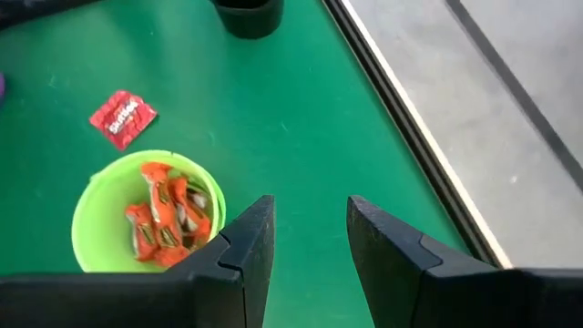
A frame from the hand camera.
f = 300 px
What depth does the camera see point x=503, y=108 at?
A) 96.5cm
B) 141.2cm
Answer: B
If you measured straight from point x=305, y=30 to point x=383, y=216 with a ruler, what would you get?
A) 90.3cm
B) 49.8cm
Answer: B
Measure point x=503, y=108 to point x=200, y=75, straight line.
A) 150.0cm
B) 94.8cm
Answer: A
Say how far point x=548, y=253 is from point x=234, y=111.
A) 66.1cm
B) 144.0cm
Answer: B
